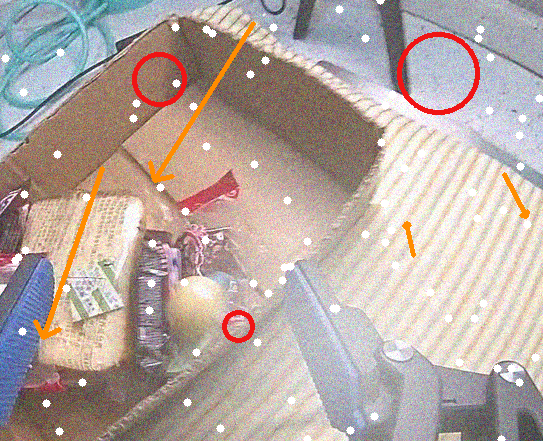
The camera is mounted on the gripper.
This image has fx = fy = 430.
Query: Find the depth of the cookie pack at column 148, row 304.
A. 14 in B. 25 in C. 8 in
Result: C. 8 in
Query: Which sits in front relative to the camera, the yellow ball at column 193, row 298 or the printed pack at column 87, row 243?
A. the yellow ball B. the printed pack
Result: A. the yellow ball
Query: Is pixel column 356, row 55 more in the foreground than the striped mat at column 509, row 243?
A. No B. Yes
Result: A. No
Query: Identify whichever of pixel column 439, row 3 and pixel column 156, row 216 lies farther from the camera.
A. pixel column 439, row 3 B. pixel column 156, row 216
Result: A. pixel column 439, row 3
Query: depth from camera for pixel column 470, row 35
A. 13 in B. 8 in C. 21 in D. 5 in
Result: A. 13 in
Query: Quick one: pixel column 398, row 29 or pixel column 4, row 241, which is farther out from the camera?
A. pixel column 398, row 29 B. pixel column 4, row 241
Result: A. pixel column 398, row 29
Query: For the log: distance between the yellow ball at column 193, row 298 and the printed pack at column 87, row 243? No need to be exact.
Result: 3 in
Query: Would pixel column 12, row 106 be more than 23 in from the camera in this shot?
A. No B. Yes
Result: A. No
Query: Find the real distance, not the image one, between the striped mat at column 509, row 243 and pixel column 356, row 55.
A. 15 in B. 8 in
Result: B. 8 in
